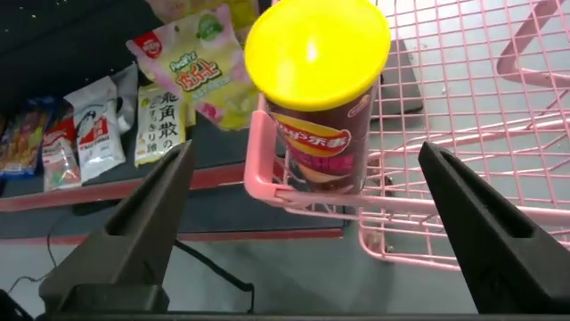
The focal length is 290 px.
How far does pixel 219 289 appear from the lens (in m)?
0.956

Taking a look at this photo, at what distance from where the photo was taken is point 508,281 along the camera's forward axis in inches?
2.85

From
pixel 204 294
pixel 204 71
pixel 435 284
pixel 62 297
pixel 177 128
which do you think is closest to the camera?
pixel 62 297

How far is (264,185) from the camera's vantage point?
22.4cm

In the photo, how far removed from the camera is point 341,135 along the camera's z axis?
161 mm

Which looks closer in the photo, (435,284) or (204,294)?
(435,284)

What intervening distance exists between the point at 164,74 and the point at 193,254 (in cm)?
72.4

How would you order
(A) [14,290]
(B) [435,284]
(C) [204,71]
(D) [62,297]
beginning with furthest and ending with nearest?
(A) [14,290], (B) [435,284], (C) [204,71], (D) [62,297]

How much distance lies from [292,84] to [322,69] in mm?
15

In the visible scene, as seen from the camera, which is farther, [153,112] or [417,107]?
[417,107]

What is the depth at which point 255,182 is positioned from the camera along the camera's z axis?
0.746ft

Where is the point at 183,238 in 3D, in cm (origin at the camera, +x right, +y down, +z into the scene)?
(-36.2, 28.7, 105.6)

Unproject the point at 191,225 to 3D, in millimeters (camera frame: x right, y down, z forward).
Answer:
(-313, 226, 1002)

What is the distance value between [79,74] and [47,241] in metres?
0.951

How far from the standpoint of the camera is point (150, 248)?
0.080 metres

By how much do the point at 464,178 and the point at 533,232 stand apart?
0.026 meters

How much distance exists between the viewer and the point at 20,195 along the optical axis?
751 mm

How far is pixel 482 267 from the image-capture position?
0.083 meters

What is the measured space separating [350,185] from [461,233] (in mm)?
154

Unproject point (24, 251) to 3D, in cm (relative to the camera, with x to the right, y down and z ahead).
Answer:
(-127.2, 45.3, 144.0)

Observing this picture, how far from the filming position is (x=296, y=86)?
0.430 feet

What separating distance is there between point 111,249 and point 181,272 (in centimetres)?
108.5

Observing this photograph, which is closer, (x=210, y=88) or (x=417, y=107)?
(x=210, y=88)
